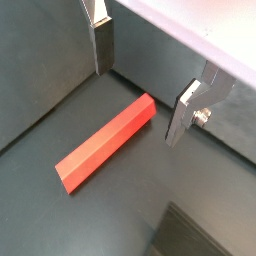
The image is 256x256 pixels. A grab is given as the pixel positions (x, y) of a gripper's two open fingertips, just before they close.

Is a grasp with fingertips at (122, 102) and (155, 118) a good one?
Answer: No

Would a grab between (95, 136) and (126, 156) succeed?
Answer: Yes

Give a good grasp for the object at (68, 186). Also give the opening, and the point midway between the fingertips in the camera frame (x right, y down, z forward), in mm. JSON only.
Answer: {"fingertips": [[107, 118], [141, 153]], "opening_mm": 69, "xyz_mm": [-2, 6, 230]}

